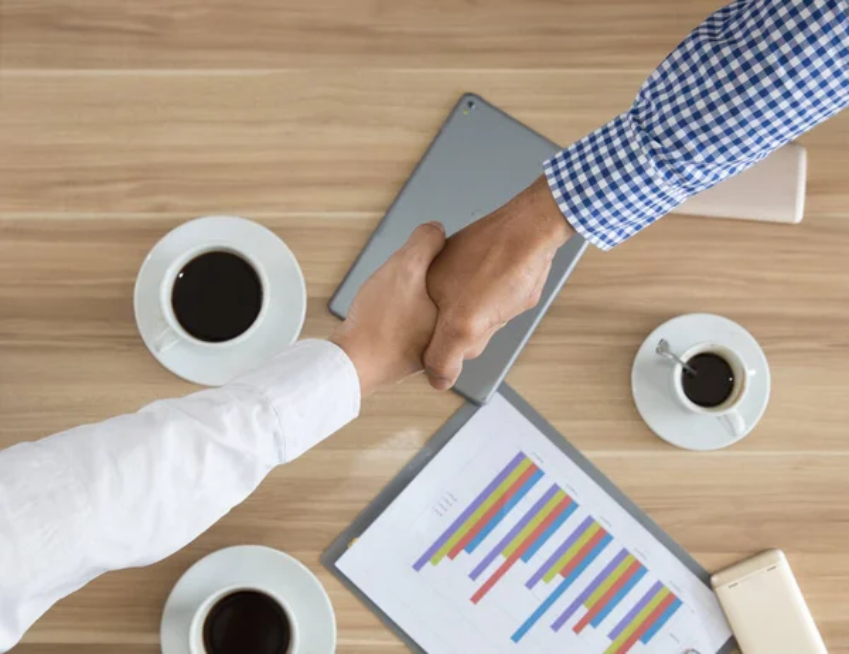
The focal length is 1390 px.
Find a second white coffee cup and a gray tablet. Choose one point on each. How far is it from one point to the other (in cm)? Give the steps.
Second white coffee cup: pixel (733, 397), depth ~ 121.9 cm
Gray tablet: pixel (457, 201), depth ~ 125.3 cm
Difference in the image plane ~ 29.8 cm
Depth difference = 125.3 - 121.9 = 3.4 cm
Straight-line distance = sqrt(difference in the image plane**2 + depth difference**2) = sqrt(29.8**2 + 3.4**2) = 30.0 cm
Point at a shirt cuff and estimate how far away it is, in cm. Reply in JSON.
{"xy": [610, 184], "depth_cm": 115.4}
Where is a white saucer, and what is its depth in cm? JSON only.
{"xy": [269, 324], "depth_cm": 120.9}
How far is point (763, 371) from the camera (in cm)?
123.3
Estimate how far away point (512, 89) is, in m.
1.267
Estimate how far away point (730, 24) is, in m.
1.099
